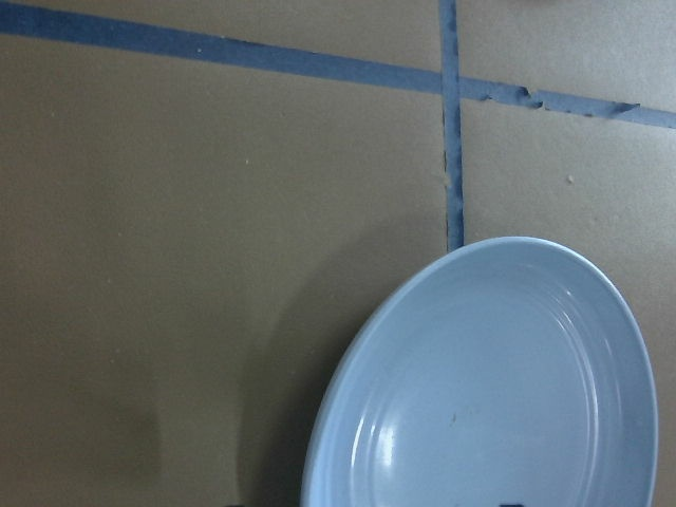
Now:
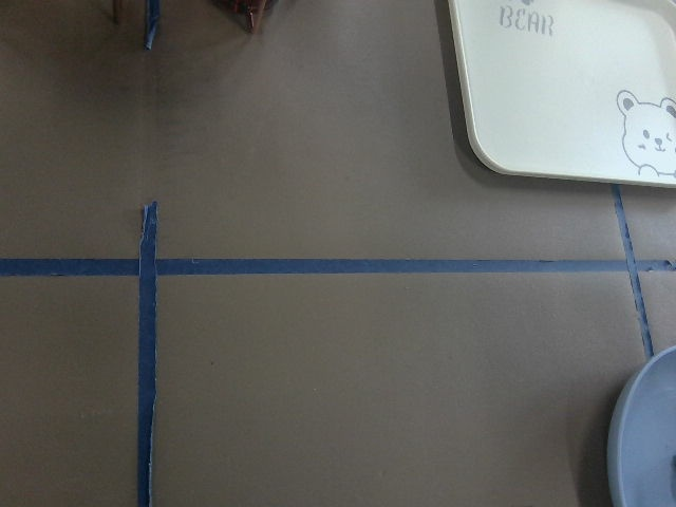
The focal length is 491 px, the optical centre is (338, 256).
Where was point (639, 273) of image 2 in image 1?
[463, 101]
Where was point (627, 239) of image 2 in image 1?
[452, 33]
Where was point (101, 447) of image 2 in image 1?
out of view
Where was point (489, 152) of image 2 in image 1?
out of view
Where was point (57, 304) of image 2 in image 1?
out of view
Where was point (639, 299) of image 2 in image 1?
[454, 150]
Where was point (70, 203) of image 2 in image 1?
out of view
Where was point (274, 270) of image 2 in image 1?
out of view
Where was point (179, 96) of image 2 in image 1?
out of view
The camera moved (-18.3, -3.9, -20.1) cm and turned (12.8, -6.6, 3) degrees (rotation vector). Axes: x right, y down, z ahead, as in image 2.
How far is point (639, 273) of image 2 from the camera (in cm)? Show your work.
In image 1: (463, 101)
Lens distortion: small
Corrected for the turn = (463, 101) rotated by (-12.8, 6.6, -3) degrees = (513, 205)
Shift in x = 513 - 639 = -126 px
Pixels from centre = 513 - 338 = 175 px
Depth = (focal length * move right - pixels from centre * move ahead) / shift = (491 * (-18.3) - 175 * (-20.1)) / (-126) = (-8985.3 - (-3517.5)) / (-126) = -5467.8 / (-126) = 43.4 cm
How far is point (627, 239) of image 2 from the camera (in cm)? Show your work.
In image 1: (452, 33)
Lens distortion: small
Corrected for the turn = (452, 33) rotated by (-12.8, 6.6, -3) degrees = (494, 144)
Shift in x = 494 - 627 = -133 px
Pixels from centre = 494 - 338 = 156 px
Depth = (focal length * move right - pixels from centre * move ahead) / shift = (491 * (-18.3) - 156 * (-20.1)) / (-133) = (-8985.3 - (-3135.6)) / (-133) = -5849.7 / (-133) = 44.0 cm
